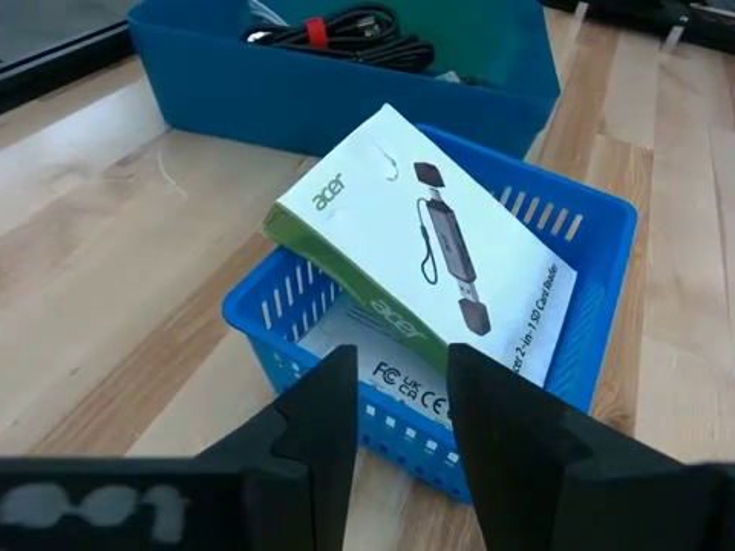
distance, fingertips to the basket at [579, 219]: 0.158 m
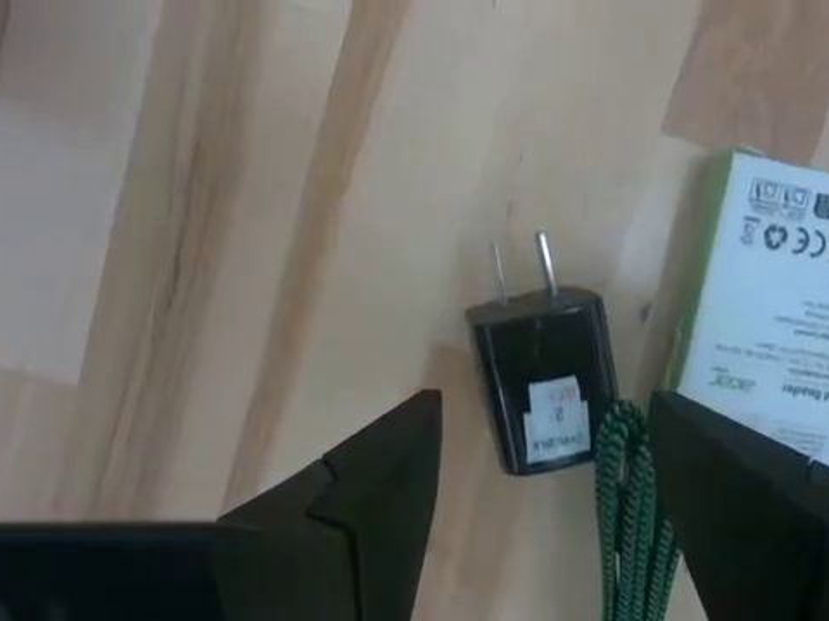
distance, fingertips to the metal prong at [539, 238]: 0.062 m
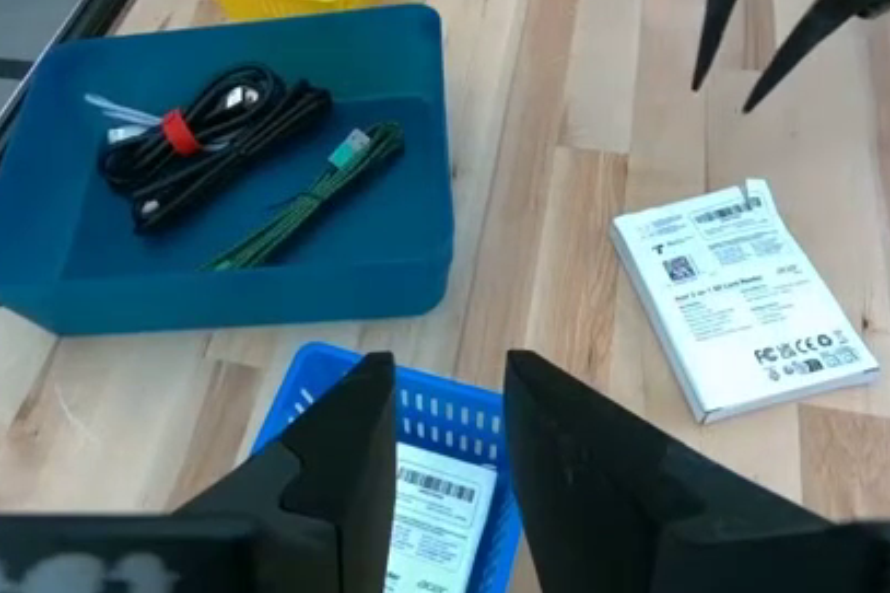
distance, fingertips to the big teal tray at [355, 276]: 0.242 m
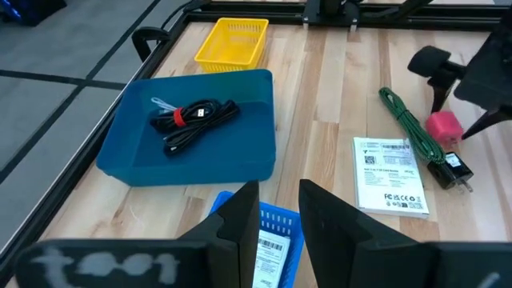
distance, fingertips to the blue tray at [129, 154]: 0.390 m
